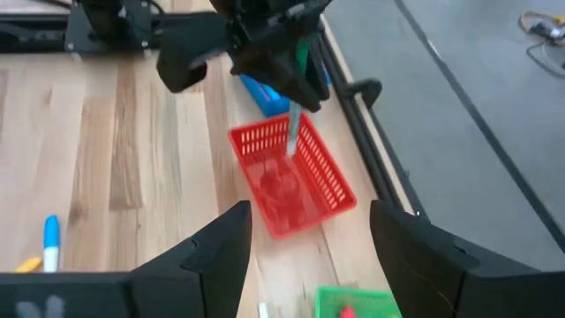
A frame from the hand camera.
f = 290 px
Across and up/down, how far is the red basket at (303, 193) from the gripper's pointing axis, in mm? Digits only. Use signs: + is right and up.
[17, -128]
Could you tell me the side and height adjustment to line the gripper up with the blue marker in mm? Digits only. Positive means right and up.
[-276, -124]
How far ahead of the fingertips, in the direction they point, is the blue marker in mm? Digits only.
183
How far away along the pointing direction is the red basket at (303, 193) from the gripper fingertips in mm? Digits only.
264
